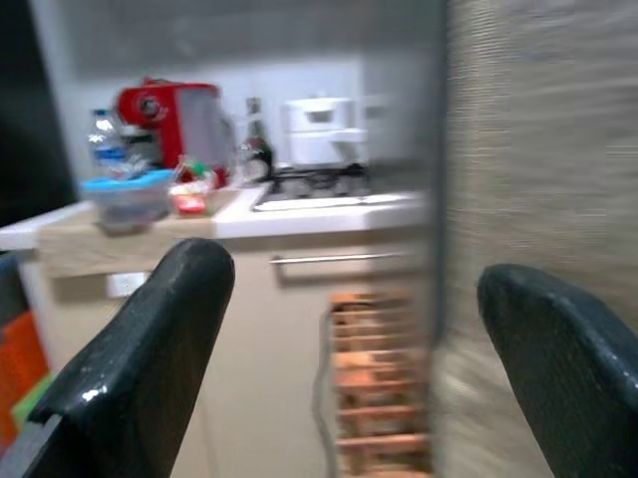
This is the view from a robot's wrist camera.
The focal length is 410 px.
Measure the straight-line distance from the surface at (209, 198) to the surface at (341, 375). Report lengths in mm. A rough figure will do.
419 mm
Is it the case that the surface at (341, 375) lies farther from the camera than the surface at (232, 173)? Reply YES or NO.
NO
Give me the range from the camera to the surface at (494, 81). Report lengths in mm. A rough figure will do.
213 mm
The surface at (209, 198): more than 340 mm from the lens or not? Reply YES or NO.
YES
